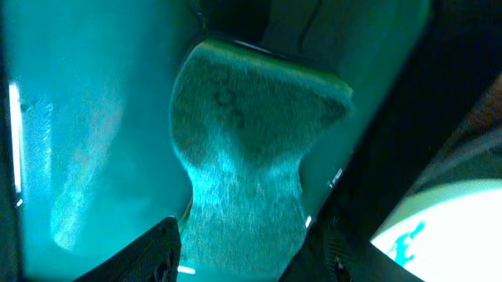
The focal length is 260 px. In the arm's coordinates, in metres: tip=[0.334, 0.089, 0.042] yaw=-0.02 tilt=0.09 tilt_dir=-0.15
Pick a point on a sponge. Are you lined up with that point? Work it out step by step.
Sponge: at (256, 104)
Where the gripper would land: (245, 188)
Offset right in the picture ≈ 0.004 m
Offset up in the picture ≈ 0.042 m
Picture right, in the arm's axes = (cos(yaw), sin(yaw)) = (cos(-0.02), sin(-0.02)) = (1.000, -0.020)
Picture up, in the arm's axes = (-sin(yaw), cos(yaw)) = (0.020, 1.000)
Move = offset right × picture right + offset up × picture up = 0.004 × (1.000, -0.020) + 0.042 × (0.020, 1.000) = (0.005, 0.042) m
New position = tip + move = (0.334, 0.089) + (0.005, 0.042) = (0.339, 0.131) m
Length of the move = √(0.005² + 0.042²) = 0.042 m
Lined up (within 0.02 m)? 0.042 ≥ 0.02, so no
